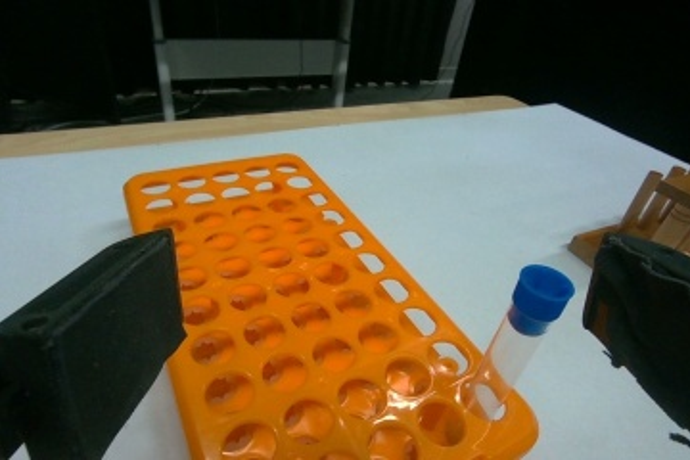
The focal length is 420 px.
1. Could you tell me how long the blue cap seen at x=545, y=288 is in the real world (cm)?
2.3 cm or so.
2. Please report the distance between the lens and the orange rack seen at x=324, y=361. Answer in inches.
7.1 in, roughly.
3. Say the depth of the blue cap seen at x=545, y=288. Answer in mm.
It's about 129 mm away.
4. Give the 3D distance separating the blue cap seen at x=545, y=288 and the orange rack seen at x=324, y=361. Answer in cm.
Roughly 9.6 cm.
